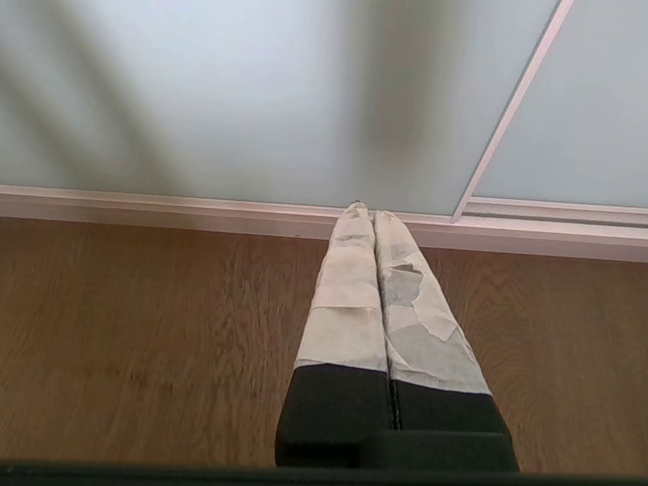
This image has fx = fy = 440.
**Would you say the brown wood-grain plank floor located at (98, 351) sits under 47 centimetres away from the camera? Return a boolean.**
False

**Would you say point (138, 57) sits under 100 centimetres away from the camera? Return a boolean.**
True

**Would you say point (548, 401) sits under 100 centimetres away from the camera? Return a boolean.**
True

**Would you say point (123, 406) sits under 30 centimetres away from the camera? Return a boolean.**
False

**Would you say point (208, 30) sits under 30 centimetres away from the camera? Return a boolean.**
False

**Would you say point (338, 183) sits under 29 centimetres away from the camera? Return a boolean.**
False

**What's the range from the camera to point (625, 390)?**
70.9 centimetres.

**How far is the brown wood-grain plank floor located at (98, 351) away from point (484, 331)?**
64.3 centimetres.

